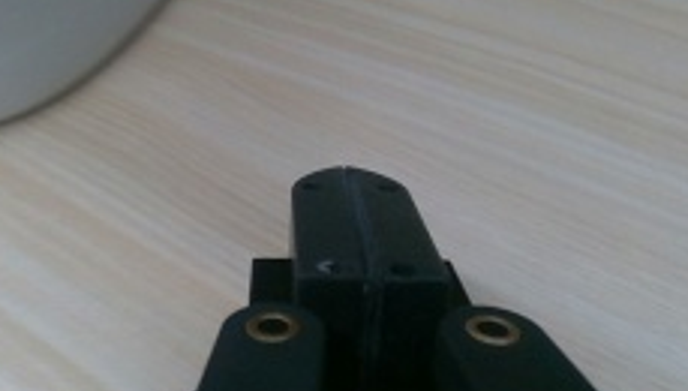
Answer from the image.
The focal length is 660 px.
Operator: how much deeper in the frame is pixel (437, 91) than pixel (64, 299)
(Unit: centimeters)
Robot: 2.8 cm, approximately.
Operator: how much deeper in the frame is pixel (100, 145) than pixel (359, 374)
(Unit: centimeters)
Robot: 7.6 cm, approximately.
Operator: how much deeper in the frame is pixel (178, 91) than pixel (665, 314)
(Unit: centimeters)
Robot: 3.1 cm, approximately.
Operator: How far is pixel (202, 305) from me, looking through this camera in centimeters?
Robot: About 13.1 cm.
